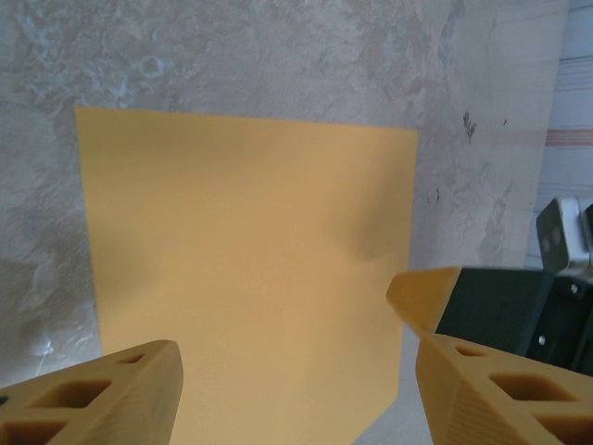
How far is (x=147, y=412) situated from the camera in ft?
0.24

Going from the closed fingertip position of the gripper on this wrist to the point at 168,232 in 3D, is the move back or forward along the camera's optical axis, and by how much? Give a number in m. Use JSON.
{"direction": "forward", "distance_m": 0.023}

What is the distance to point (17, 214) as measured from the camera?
0.287 ft

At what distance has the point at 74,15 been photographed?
9.0 cm

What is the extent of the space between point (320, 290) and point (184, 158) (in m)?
0.10

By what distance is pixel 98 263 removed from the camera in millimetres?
103

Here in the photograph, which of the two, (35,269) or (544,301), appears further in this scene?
(544,301)

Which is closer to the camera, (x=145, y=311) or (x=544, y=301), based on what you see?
(x=145, y=311)

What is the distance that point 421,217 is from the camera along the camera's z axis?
25.4 cm

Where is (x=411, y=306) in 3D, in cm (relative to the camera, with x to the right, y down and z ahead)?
(5.6, 4.1, 17.0)

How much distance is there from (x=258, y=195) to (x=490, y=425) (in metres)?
0.10

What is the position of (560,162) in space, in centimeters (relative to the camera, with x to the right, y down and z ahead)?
(41.0, -8.8, 54.8)

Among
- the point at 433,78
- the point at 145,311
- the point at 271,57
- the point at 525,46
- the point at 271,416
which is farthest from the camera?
the point at 525,46

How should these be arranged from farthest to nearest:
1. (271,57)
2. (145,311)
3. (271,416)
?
(271,416) → (271,57) → (145,311)

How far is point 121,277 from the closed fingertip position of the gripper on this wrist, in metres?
0.06

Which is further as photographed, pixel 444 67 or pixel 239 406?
pixel 444 67

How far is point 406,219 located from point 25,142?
20.7 cm

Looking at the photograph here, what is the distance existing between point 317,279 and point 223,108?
93 millimetres

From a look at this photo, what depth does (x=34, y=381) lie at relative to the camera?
0.07 meters

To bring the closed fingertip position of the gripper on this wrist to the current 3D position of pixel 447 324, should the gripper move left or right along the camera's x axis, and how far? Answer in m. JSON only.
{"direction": "right", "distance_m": 0.065}

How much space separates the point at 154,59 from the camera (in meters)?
0.11

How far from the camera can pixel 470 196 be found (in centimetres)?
32.2

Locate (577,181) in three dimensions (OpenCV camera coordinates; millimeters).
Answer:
(428, -58, 536)

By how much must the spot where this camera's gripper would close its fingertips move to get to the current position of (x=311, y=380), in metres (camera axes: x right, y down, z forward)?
(0.009, 0.049, 0.094)

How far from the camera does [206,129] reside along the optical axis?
12.1 centimetres

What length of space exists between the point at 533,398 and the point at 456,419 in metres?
0.01

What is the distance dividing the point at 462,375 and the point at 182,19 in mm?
120
